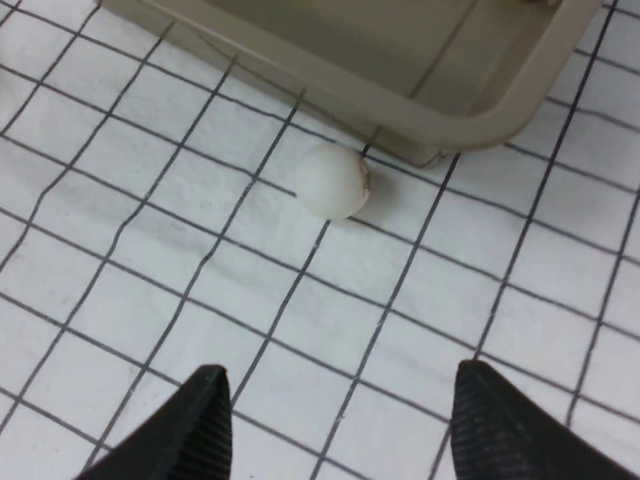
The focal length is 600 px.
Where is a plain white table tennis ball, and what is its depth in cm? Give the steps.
Position in the image: (332, 175)
Edge pixels: (332, 144), (332, 219)
Span in pixels = 219 − 144 = 75 px
Physical span ≈ 3.8 cm
Distance = focal length × physical span ÷ span in pixels = 600 × 3.8 ÷ 75 = 30.4 cm
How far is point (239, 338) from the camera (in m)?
0.30
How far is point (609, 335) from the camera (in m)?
0.30
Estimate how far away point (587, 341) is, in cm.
29.9
